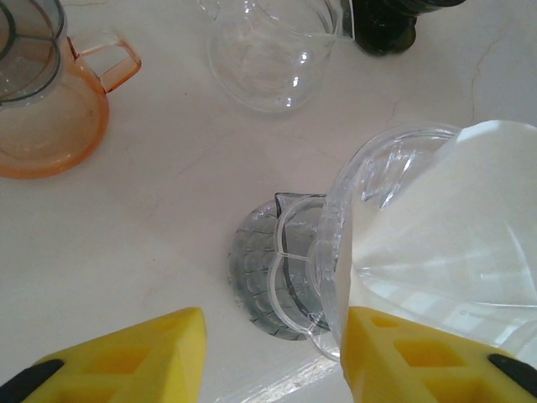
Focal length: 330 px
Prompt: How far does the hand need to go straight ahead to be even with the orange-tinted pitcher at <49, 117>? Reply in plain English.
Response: Looking down the gripper's axis, the fingertips are behind the orange-tinted pitcher at <49, 117> by 17.7cm.

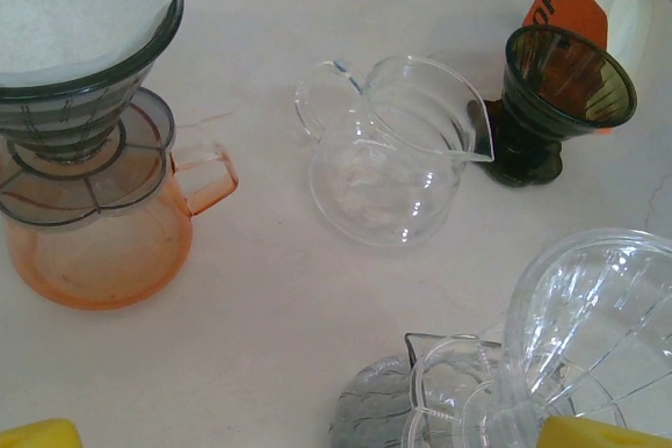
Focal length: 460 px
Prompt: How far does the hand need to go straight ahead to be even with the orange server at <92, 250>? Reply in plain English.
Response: Looking down the gripper's axis, the fingertips are behind the orange server at <92, 250> by 18.8cm.

